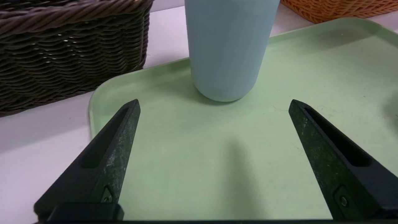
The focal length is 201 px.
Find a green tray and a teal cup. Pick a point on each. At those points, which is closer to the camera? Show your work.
Green tray: pixel (326, 77), depth ≈ 23.0 cm
Teal cup: pixel (229, 47), depth ≈ 14.7 cm
Depths: 14.7 < 23.0
Answer: teal cup
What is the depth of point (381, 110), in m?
0.200
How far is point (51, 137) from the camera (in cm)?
19.4
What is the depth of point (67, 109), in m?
0.217
